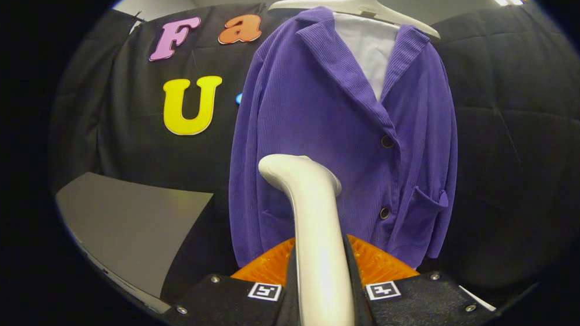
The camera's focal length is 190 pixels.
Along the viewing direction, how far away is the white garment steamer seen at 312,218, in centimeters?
It's 12.5 cm away.
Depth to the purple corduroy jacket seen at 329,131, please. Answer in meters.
0.250 m or so.
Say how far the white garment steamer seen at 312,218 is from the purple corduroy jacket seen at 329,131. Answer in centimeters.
They're about 16.1 cm apart.
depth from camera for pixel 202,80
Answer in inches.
About 29.8 in from the camera.
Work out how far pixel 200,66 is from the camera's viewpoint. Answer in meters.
Around 0.740 m.
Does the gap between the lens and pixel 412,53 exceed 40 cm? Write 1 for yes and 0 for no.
0
